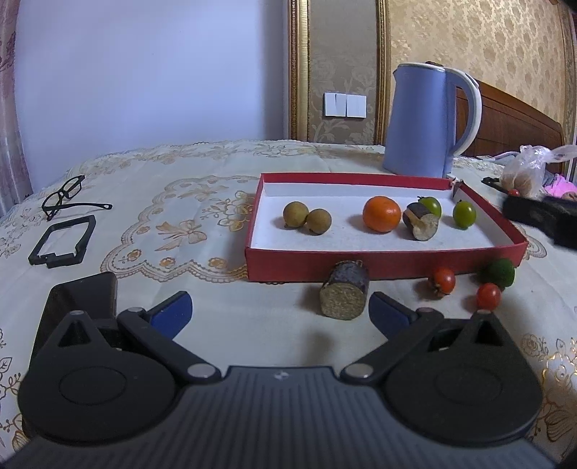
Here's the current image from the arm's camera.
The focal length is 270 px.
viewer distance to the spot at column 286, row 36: 31.4 inches
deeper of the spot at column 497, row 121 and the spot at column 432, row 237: The spot at column 497, row 121
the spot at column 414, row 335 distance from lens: 2.9 inches
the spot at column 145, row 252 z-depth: 10.2 inches
